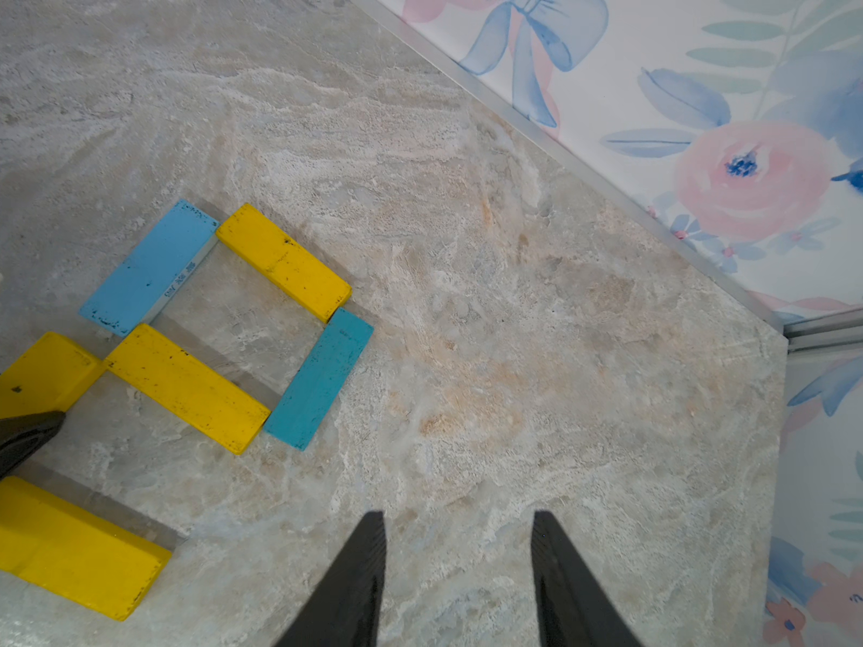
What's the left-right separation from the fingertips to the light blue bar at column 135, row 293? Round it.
Best guess: 8in left.
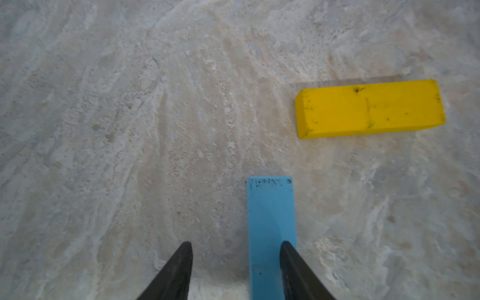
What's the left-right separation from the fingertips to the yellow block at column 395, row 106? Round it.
Best guess: 4in right.
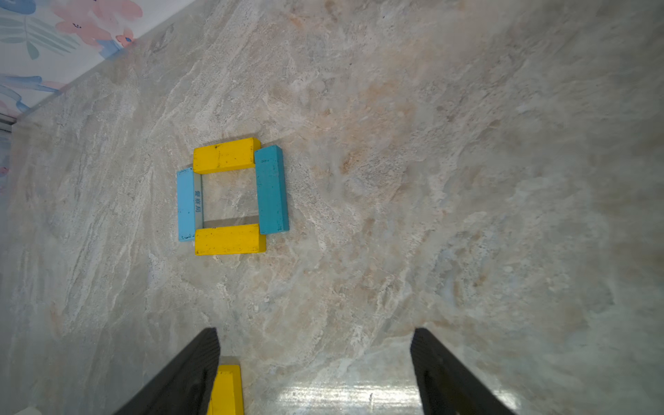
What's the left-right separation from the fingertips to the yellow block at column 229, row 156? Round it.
Best guess: 4in left.
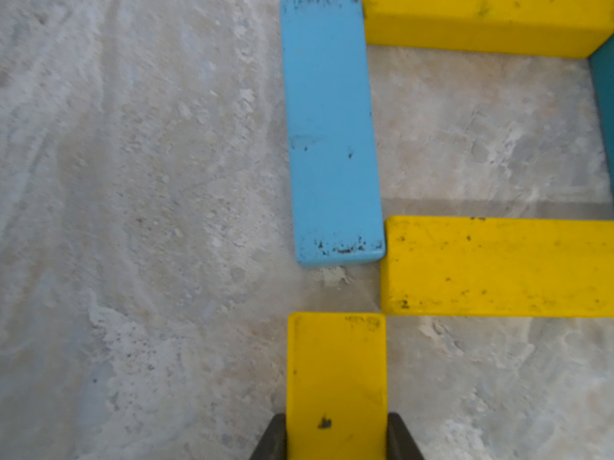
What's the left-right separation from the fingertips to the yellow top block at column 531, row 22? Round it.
Best guess: 3in right.
